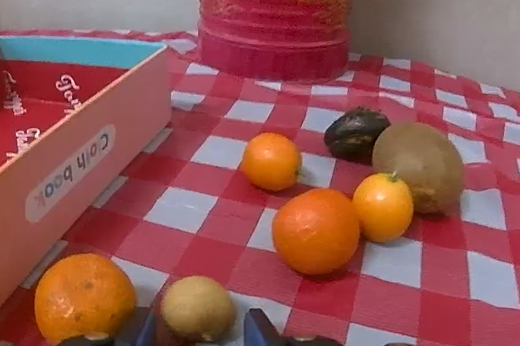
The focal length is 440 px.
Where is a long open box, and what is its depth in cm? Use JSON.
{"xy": [67, 166], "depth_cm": 20.6}
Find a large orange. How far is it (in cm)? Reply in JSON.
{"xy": [84, 297], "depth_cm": 14.6}
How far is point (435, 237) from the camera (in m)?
0.210
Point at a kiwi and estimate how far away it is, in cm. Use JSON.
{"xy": [419, 166], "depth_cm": 20.7}
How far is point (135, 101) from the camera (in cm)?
25.4
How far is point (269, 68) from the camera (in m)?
0.361
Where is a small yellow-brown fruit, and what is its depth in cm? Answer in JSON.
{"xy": [199, 307], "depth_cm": 15.6}
